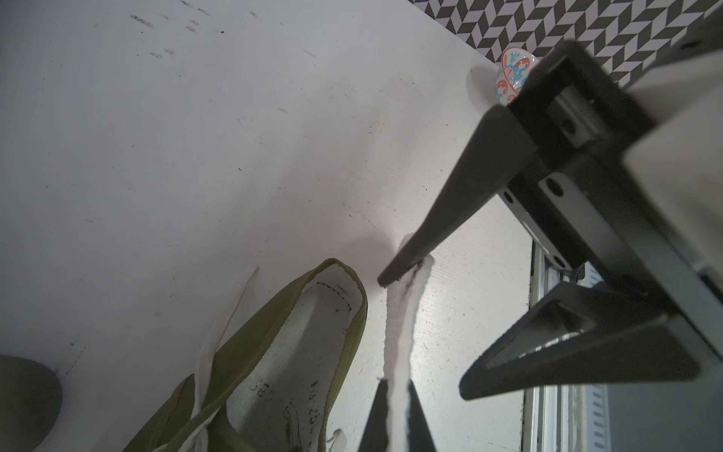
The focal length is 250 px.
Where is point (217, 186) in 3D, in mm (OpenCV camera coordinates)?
(-155, -45, 245)

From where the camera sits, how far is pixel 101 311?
0.193 metres

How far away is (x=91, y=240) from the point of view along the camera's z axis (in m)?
0.202

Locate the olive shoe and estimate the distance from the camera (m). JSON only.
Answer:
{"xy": [312, 352], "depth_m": 0.225}

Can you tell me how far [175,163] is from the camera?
23.8 cm

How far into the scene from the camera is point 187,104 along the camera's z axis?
0.257m

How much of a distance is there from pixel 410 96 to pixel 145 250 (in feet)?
1.141

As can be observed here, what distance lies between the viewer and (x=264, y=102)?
0.285 m

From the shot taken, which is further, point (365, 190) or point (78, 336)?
point (365, 190)

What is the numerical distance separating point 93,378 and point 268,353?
0.118 m

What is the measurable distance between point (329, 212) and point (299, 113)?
119 mm

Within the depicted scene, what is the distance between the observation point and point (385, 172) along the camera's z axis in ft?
1.023

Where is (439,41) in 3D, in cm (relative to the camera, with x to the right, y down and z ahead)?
(10.5, -30.3, 42.0)

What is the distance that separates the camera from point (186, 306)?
21.2cm

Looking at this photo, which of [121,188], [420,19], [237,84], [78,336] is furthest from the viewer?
[420,19]

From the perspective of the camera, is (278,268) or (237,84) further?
(237,84)

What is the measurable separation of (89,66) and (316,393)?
35.0 cm

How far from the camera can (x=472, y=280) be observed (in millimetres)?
315
